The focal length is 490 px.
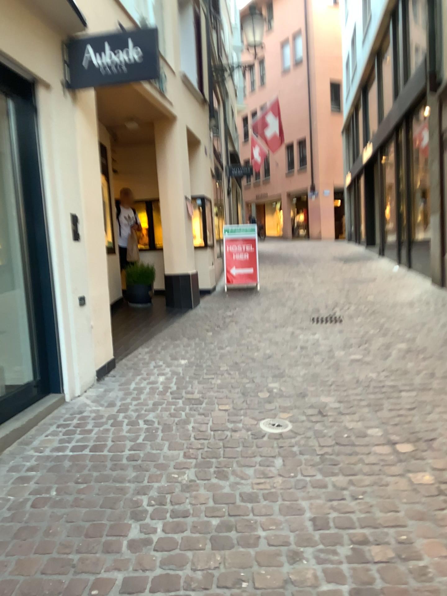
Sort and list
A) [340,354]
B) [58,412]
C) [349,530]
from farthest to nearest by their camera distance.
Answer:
1. [340,354]
2. [58,412]
3. [349,530]

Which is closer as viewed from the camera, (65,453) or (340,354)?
(65,453)

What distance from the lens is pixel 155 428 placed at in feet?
10.2

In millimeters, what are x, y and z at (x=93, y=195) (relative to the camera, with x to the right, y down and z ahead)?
(-1065, -789, 4070)

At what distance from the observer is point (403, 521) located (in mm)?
2113

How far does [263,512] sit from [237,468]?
0.41 meters

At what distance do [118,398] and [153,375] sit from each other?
0.55 meters

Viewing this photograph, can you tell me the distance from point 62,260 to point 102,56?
60.7 inches

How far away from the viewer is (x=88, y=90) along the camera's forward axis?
3.88 m

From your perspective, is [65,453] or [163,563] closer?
[163,563]

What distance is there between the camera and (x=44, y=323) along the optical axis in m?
3.66

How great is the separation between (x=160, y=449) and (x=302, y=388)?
134 cm

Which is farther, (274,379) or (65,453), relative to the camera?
(274,379)

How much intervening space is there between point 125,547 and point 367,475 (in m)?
1.24

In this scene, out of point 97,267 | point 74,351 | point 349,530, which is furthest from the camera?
point 97,267

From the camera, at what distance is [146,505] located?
7.40 ft

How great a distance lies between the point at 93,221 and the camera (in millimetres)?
4082

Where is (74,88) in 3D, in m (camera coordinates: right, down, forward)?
(-1.13, -1.55, 3.78)

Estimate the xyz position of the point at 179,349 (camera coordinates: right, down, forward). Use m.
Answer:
(-0.43, 0.57, 4.88)

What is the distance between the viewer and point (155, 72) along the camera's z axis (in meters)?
3.69

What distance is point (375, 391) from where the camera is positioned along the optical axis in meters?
3.62

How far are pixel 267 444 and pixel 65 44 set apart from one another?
10.5ft

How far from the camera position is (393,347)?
15.1ft
